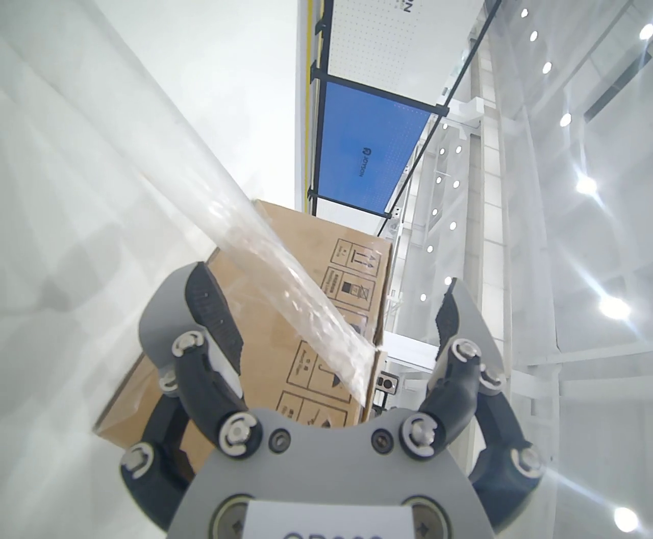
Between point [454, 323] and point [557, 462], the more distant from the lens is point [557, 462].
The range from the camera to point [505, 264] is 5.8 meters.
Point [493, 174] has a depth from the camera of 6.2 meters.
